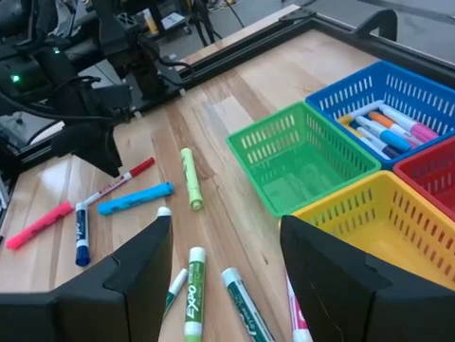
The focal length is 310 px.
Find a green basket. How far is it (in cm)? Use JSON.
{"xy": [302, 161], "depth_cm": 40.0}
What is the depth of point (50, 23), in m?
0.426
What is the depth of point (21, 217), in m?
0.560
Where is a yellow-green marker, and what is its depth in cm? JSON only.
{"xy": [192, 185], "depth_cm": 42.2}
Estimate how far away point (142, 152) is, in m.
0.557
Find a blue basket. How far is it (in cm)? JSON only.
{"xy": [445, 109], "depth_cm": 32.4}
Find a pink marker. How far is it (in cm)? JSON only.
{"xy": [420, 131], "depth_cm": 33.9}
